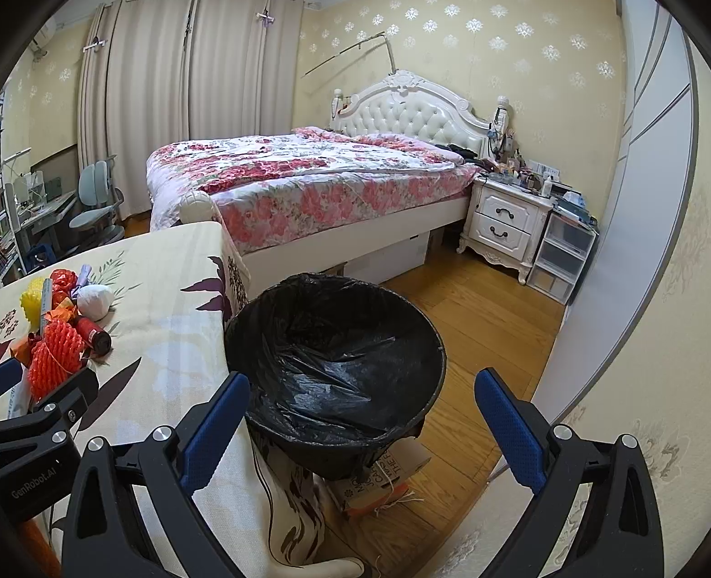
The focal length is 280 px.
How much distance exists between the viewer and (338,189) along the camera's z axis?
0.909 m

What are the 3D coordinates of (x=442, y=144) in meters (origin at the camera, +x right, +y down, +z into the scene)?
(0.679, -1.139, 1.912)

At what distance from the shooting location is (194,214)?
1.882ft

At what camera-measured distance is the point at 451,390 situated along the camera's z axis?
35.59 inches

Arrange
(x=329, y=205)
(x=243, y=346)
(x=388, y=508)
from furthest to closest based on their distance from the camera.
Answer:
1. (x=329, y=205)
2. (x=388, y=508)
3. (x=243, y=346)

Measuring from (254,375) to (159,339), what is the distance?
0.461ft

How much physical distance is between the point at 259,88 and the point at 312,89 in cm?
67.4

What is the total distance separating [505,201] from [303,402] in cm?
161.9

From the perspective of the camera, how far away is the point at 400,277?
1.508 metres

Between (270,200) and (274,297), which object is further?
(270,200)

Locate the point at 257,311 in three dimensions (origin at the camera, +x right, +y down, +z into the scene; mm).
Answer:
(-133, 29, 362)

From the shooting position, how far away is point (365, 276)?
4.328 ft

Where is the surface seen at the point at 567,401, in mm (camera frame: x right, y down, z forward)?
(421, 221, 402)

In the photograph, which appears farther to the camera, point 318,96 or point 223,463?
point 318,96

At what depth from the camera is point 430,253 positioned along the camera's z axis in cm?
177.2

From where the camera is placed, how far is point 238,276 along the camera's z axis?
463mm

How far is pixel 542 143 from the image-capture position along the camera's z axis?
4.714 ft

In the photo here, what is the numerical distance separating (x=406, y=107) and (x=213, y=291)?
2.402 m

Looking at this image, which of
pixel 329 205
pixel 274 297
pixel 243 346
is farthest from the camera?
pixel 329 205

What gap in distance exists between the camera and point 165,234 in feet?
1.264

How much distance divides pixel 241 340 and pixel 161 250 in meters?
0.193

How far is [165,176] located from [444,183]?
133.7 centimetres

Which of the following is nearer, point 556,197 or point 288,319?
point 288,319
